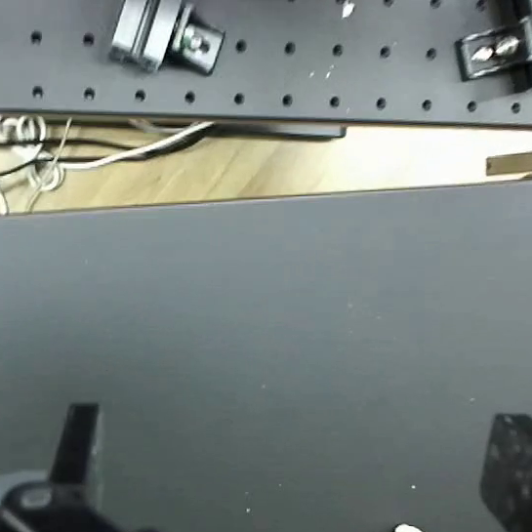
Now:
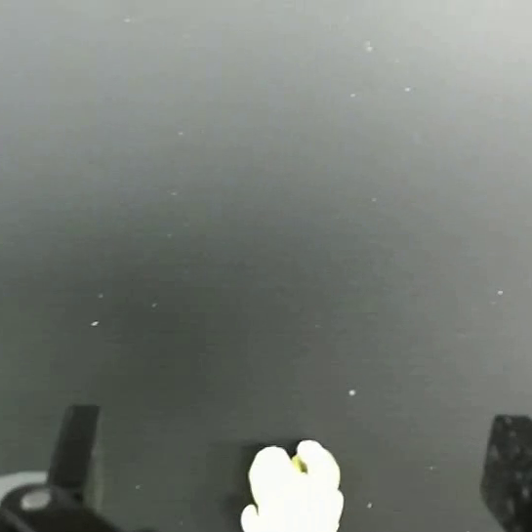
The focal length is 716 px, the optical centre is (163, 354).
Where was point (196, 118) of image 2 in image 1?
[275, 371]
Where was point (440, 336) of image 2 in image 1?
[457, 432]
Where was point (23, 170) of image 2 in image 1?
[184, 438]
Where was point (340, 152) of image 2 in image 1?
[361, 358]
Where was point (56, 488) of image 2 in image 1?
on the gripper
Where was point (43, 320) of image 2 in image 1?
[223, 519]
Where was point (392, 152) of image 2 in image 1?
[390, 346]
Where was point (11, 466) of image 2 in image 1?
out of view
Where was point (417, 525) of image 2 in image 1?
out of view
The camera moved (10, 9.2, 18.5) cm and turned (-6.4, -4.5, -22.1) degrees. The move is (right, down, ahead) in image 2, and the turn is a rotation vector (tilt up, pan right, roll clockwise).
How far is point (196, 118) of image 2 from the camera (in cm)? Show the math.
Match in image 1: (275, 371)
Lens distortion: small
With the camera's turn undone = (275, 371) rotated by (6.4, 4.5, 22.1) degrees = (333, 345)
Parallax in y = 345 - 118 = 227 px
Pixels from centre = 345 - 354 = -9 px
Depth = (focal length · move down - pixels from centre · move ahead) / parallax = (716 · 9.2 - (-9) · 18.5) / 227 = (6587.2 - (-166.5)) / 227 = 6753.7 / 227 = 29.8 cm
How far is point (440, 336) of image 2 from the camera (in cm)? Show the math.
Match in image 1: (457, 432)
Lens distortion: small
With the camera's turn undone = (457, 432) rotated by (6.4, 4.5, 22.1) degrees = (481, 472)
Parallax in y = 472 - 336 = 136 px
Pixels from centre = 472 - 354 = 118 px
Depth = (focal length · move down - pixels from centre · move ahead) / parallax = (716 · 9.2 - 118 · 18.5) / 136 = (6587.2 - 2183) / 136 = 4404.2 / 136 = 32.4 cm
